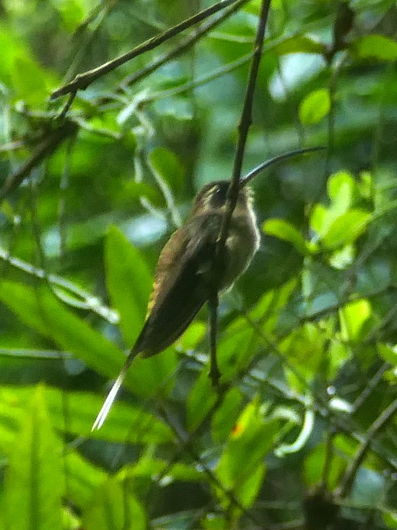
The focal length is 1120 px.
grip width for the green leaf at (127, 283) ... 2.0 centimeters
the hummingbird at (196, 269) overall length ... 13.8 centimeters
